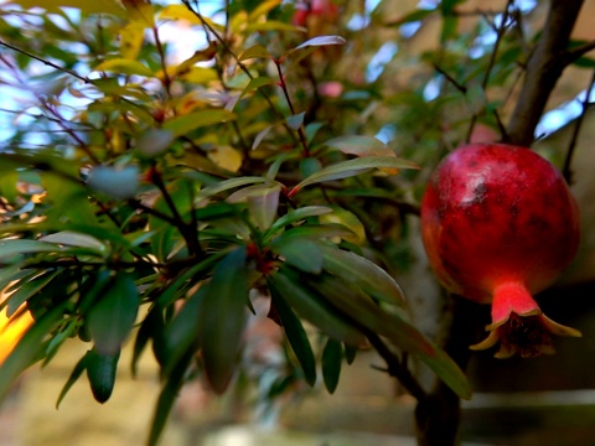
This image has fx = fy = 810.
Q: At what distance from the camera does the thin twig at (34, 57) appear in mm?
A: 320
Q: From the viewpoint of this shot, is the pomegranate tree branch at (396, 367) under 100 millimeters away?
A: No.
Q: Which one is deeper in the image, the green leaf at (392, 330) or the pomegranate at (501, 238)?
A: pomegranate
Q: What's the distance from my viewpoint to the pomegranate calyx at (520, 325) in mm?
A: 321
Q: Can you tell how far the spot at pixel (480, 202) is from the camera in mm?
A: 319
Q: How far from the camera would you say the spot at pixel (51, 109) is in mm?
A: 357
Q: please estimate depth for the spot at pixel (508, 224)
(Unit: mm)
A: 314
